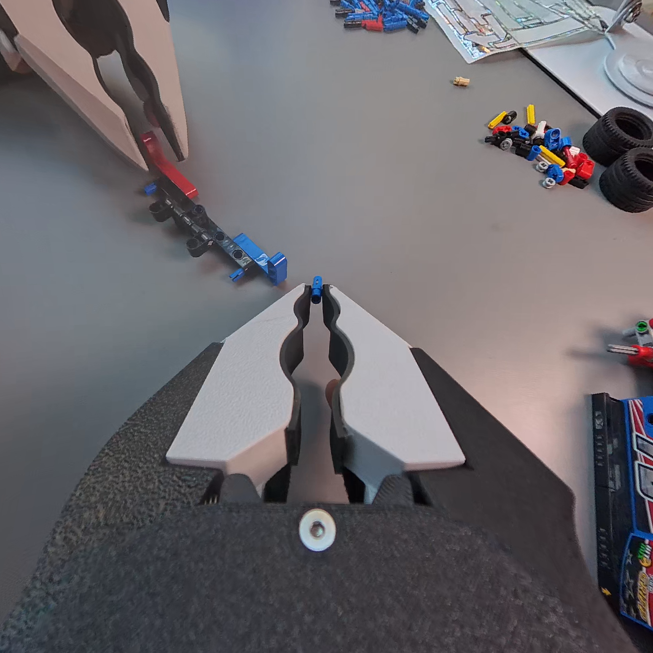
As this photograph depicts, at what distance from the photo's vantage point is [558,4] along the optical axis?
0.323 m

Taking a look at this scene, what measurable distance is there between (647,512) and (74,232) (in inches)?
12.75

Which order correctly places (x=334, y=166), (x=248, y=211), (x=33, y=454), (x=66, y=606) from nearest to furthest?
(x=66, y=606)
(x=33, y=454)
(x=248, y=211)
(x=334, y=166)

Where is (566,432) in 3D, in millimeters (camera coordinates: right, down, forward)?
(129, 57, 170)

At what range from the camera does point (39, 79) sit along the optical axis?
0.206 metres

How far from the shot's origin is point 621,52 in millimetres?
297

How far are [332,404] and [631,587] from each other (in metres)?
0.167

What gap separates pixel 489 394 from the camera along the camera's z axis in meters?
0.172

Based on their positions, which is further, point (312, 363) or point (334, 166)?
point (334, 166)

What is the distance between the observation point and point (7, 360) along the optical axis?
145 mm

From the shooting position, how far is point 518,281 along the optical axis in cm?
20.0

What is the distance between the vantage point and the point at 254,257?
16.9 centimetres

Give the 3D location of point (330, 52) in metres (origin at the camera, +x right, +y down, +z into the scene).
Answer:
(0.003, -0.237, 0.256)

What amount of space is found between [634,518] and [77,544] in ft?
0.711

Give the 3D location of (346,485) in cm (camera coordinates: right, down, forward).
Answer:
(0.9, 7.5, 14.7)

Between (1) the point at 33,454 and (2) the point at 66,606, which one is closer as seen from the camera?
(2) the point at 66,606

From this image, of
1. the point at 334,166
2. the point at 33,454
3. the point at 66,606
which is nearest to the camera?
the point at 66,606

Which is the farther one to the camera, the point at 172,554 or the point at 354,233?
the point at 354,233

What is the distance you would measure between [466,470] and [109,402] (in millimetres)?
155

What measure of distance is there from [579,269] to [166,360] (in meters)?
0.264

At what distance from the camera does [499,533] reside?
0.179ft

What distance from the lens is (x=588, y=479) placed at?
16.3 centimetres

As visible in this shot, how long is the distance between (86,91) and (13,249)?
94mm
